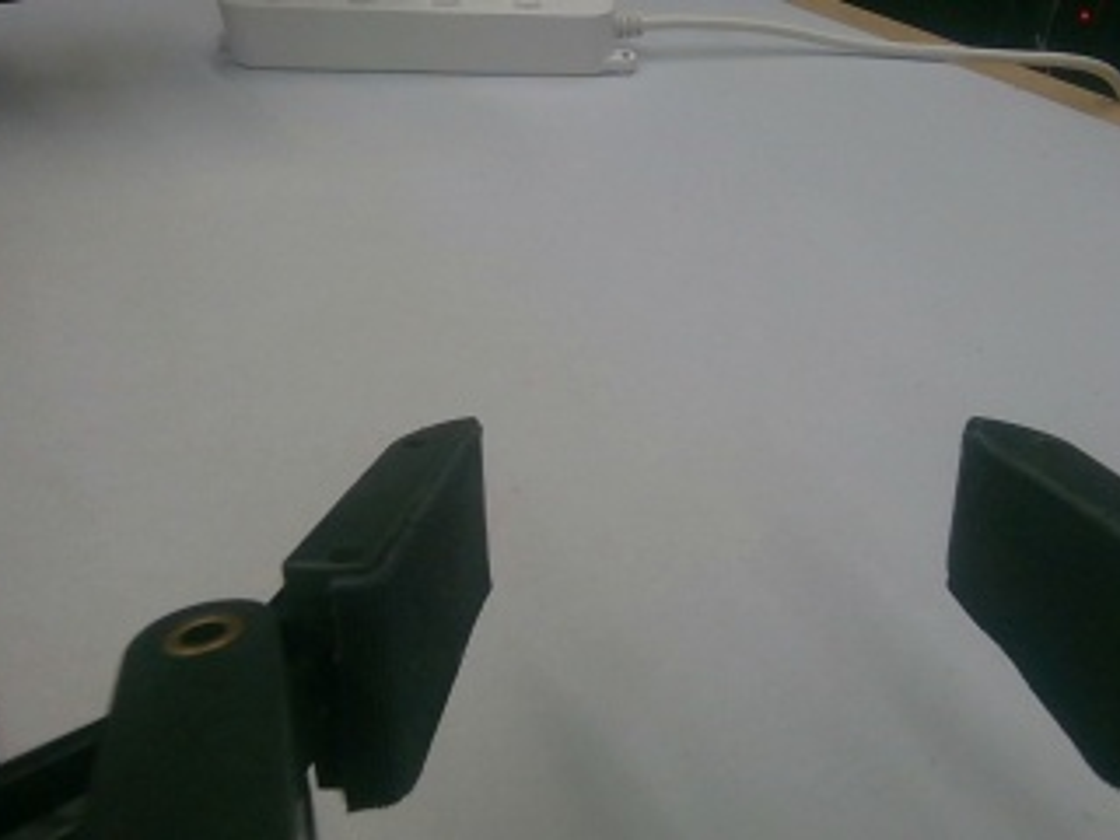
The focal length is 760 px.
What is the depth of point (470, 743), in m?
0.151
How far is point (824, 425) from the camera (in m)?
0.225
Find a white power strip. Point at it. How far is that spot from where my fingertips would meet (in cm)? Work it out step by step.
Where the fingertips would meet: pixel (696, 463), depth ≈ 11.2 cm
White power strip: pixel (411, 36), depth ≈ 39.3 cm
Ahead = object depth - fingertip depth = 39.3 - 11.2 = 28.1 cm
Right of the fingertips ≈ -12.5 cm
Down from the fingertips ≈ -20.5 cm
Distance = √(ahead² + right² + down²) = √(28.1² + (-12.5)² + (-20.5)²) = 37.0 cm
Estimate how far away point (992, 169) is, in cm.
36.2
